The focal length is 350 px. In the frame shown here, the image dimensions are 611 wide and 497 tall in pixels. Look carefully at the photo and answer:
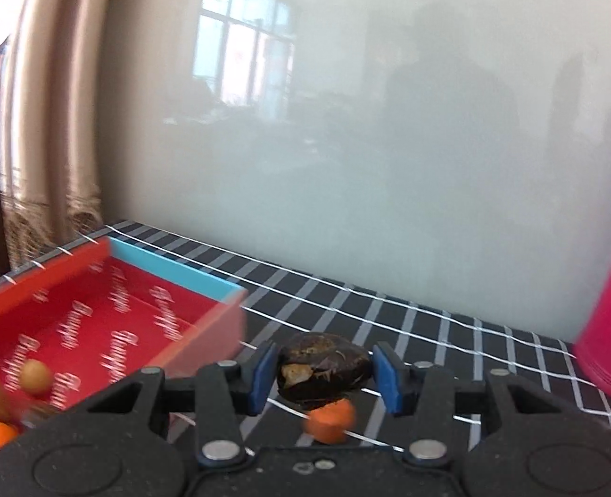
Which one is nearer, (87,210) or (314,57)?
(314,57)

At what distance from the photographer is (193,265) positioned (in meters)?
0.41

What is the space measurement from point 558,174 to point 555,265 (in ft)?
0.35

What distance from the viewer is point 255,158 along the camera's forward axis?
0.45m

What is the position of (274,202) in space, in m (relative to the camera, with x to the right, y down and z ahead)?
(-0.041, -0.061, 0.462)

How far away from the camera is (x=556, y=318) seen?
13.82 inches

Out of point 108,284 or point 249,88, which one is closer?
point 108,284

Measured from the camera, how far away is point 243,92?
0.43m

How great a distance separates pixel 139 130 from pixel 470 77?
0.49 m

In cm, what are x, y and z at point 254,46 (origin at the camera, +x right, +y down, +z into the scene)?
(-6.9, -26.3, 40.4)

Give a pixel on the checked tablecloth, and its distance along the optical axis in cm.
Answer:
(475,347), 31.5 cm

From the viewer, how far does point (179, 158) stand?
501mm

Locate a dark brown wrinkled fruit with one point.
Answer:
[325,374]

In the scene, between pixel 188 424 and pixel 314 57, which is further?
pixel 314 57

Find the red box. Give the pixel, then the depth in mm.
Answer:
[112, 318], 289 mm

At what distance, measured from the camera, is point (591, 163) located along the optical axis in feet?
0.94

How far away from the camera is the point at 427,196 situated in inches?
15.01

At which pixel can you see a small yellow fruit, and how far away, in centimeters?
(36,376), 18.1 centimeters

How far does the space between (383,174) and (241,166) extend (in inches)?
7.51

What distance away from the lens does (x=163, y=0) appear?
16.81 inches

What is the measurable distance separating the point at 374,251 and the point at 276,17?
0.33 metres
